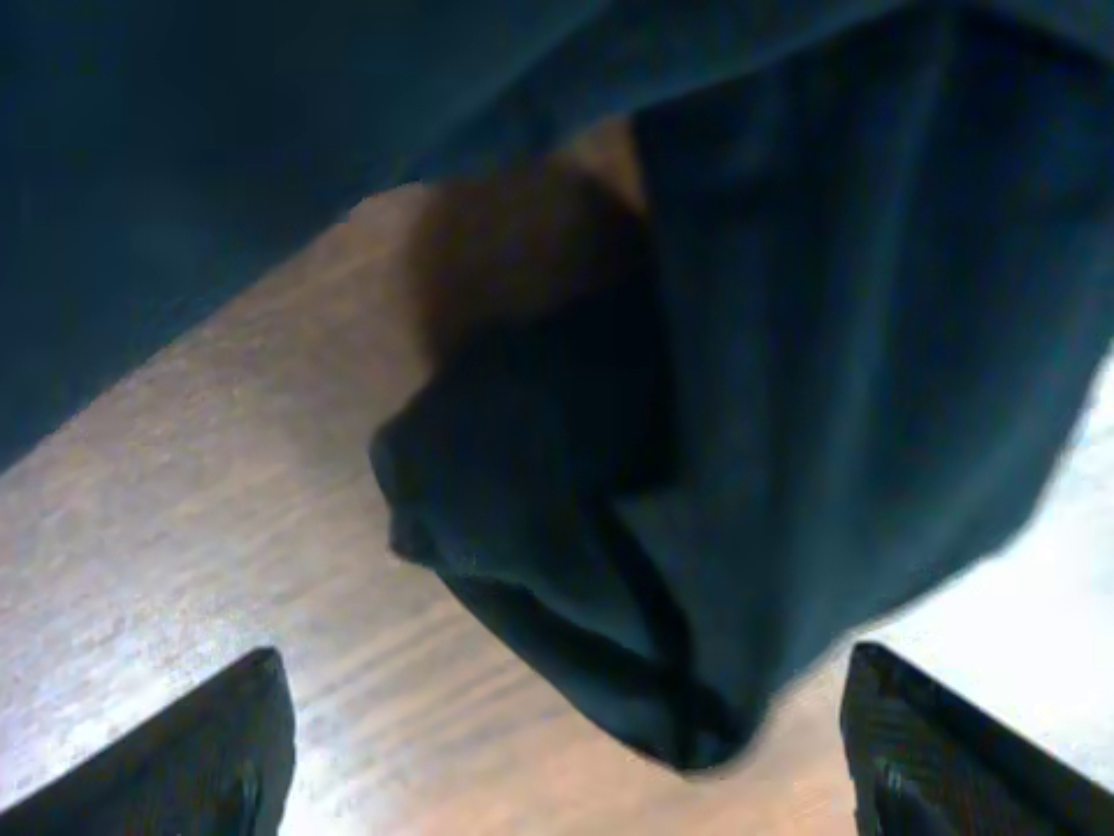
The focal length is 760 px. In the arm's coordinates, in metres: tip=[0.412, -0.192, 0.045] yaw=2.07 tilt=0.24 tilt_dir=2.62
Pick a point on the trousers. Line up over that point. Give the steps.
Trousers: pixel (711, 535)
Where the gripper would land: (541, 603)
Gap right in the image ~ 0.024 m
Gap up in the image ~ 0.012 m
Image right, in the arm's axes = (cos(yaw), sin(yaw)) = (cos(2.07), sin(2.07)) = (-0.479, 0.878)
Image up, in the arm's axes = (-sin(yaw), cos(yaw)) = (-0.878, -0.479)
Move = gap right * image right + gap up * image up = 0.024 * (-0.479, 0.878) + 0.012 * (-0.878, -0.479) = (-0.022, 0.015) m
New position = tip + move = (0.412, -0.192) + (-0.022, 0.015) = (0.390, -0.177) m
Length of the move = sqrt((-0.022)**2 + 0.015**2) = 0.027 m
Already lined up (within 0.02 m)? 0.027 >= 0.02, so no
